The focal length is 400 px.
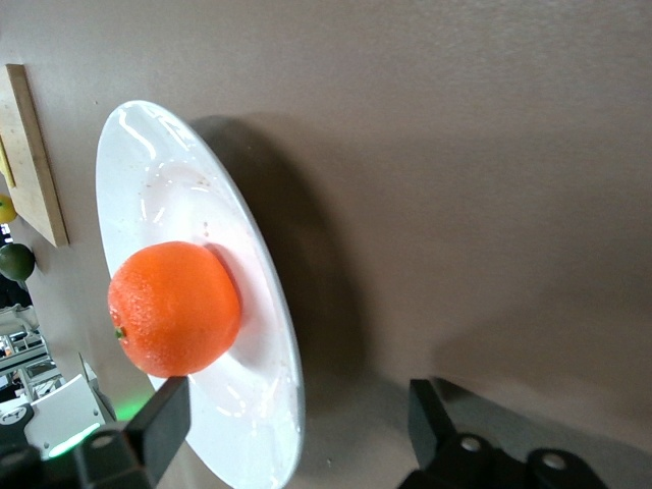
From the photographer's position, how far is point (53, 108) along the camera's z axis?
1.378ft

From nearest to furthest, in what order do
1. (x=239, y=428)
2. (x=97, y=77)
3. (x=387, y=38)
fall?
(x=387, y=38)
(x=239, y=428)
(x=97, y=77)

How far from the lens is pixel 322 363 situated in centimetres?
18.9

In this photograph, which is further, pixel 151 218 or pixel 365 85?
pixel 151 218

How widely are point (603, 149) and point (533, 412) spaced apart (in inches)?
3.08

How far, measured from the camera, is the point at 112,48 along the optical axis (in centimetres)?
27.1

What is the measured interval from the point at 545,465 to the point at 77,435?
71.6cm

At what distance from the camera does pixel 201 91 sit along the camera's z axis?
0.669 ft

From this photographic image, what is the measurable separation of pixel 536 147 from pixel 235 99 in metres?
0.135

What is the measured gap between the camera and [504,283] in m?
0.115

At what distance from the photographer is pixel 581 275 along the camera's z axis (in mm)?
100

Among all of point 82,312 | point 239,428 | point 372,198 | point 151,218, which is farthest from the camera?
point 82,312

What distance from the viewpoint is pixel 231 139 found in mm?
195

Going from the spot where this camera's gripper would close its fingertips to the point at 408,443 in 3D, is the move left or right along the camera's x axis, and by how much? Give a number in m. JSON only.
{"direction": "right", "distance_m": 0.043}

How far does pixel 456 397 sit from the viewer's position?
0.452 feet

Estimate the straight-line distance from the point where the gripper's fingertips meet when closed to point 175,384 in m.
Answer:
0.051

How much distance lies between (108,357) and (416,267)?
0.552 m

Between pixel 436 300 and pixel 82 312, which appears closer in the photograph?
pixel 436 300

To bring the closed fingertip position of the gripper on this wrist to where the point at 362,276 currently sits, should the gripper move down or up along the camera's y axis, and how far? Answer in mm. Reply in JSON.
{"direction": "up", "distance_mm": 48}

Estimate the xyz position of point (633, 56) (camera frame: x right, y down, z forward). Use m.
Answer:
(0.064, -0.040, 0.082)

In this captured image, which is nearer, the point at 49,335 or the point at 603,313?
the point at 603,313

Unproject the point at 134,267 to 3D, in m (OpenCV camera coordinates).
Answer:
(-0.098, 0.011, 0.198)

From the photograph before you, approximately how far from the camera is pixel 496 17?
0.098 metres

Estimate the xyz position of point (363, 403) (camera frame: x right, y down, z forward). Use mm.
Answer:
(15, 70, 175)

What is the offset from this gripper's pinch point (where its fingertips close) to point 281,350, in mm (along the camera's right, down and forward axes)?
(-14, -5, 41)

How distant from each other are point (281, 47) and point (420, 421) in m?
0.147

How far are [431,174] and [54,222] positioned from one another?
580mm
